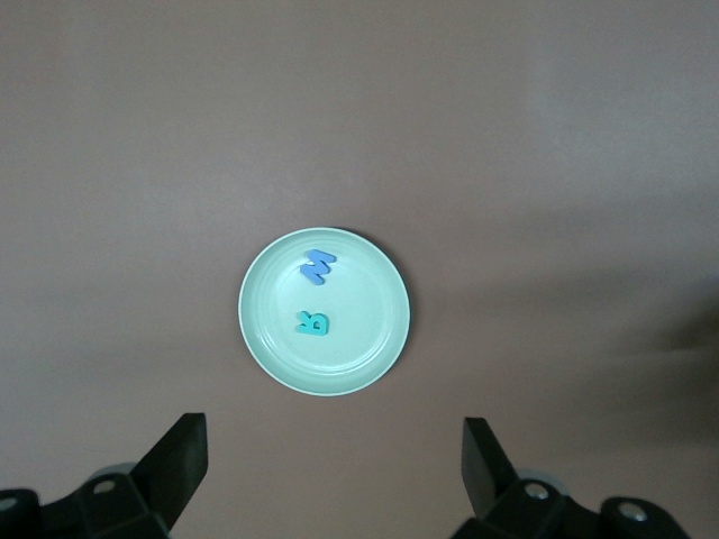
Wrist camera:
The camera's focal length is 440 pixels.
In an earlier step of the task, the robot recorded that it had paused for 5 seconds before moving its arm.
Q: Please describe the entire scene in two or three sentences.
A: A round mint-green plate rests on a plain greyish-brown surface, and one blue and one teal letter-shaped piece lie on it. Two dark gripper fingers extend into view from the lower corners. A dark, blurred area is visible at the right edge.
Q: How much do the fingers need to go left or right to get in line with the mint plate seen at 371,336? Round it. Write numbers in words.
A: two centimetres to the right
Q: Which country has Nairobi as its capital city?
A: Nairobi is the capital city of Kenya.
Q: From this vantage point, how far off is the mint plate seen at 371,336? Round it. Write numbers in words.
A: fifty-two centimetres
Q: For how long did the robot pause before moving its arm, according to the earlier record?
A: 5 seconds
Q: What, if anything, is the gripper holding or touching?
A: The gripper is not holding or touching anything.
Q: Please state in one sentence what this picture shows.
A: The picture shows a round mint-green plate with two small letter-shaped pieces on it, resting on a plain surface in front of an open gripper.
